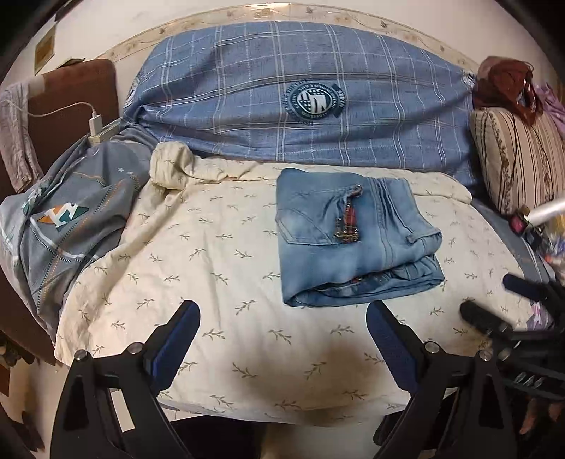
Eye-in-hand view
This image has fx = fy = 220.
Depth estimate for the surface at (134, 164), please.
about 41.0 centimetres
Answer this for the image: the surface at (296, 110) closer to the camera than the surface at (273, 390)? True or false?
false
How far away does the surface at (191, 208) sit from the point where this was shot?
about 37.9 centimetres
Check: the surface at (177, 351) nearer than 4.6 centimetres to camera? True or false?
false
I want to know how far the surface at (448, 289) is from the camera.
about 24.5 centimetres
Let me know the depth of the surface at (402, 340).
about 7.2 centimetres
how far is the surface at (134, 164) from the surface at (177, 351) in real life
about 51.0 centimetres
